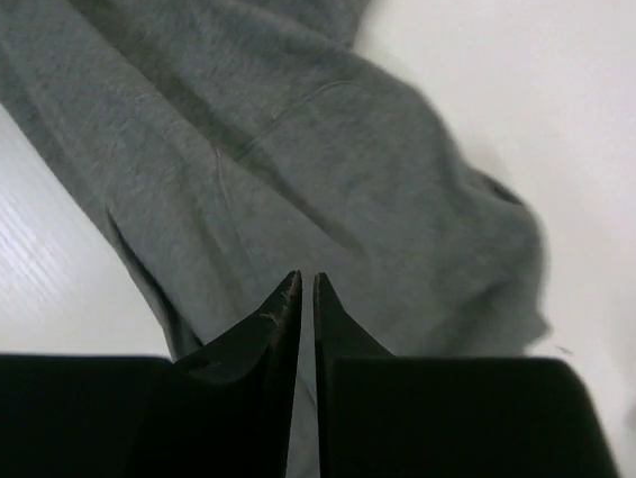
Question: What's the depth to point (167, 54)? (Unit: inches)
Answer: 9.7

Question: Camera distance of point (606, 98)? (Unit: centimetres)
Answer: 32.5

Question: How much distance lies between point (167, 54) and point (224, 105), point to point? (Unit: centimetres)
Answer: 4.1

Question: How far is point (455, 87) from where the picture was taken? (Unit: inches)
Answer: 11.8

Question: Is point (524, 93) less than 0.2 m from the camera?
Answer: no

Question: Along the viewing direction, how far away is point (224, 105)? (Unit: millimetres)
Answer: 253

